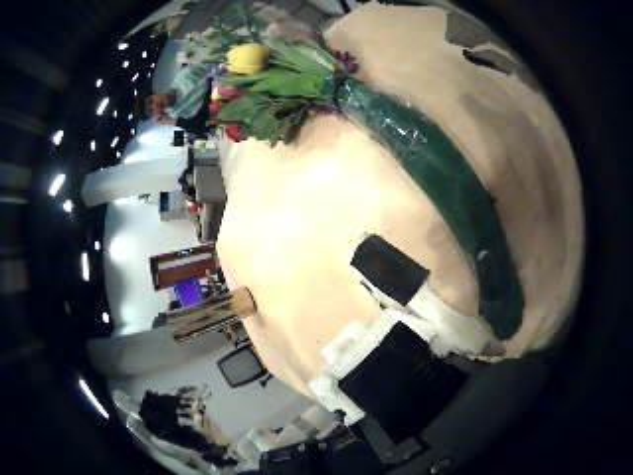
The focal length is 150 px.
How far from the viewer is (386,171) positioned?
0.135 meters

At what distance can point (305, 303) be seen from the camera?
0.255 metres

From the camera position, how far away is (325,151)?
0.182 m

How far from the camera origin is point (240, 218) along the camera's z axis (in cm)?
41.2

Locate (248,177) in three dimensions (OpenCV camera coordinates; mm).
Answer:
(-161, -142, 347)

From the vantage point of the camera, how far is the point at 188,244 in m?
3.264

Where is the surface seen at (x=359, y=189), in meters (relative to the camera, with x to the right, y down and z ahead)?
(0.052, -0.050, 0.160)

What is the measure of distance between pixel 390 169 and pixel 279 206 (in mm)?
192

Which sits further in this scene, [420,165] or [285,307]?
[285,307]

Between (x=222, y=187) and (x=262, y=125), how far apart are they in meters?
3.018

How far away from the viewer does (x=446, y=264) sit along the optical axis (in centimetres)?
10.7

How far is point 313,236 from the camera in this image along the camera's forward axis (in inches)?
8.62

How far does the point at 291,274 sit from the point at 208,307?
1.039ft

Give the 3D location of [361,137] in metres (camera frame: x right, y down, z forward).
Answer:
(0.055, -0.108, 0.146)

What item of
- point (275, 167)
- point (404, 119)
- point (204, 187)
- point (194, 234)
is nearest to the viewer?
point (404, 119)

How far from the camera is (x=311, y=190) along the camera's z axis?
209 millimetres

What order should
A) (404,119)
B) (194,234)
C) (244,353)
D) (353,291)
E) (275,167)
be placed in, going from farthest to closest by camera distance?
1. (194,234)
2. (244,353)
3. (275,167)
4. (353,291)
5. (404,119)

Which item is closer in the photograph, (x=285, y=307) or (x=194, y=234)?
(x=285, y=307)

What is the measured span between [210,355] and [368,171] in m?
2.837

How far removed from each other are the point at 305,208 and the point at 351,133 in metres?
0.120

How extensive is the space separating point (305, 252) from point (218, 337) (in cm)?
265.7

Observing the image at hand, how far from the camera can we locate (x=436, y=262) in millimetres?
114

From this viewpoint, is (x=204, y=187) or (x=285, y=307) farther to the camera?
(x=204, y=187)
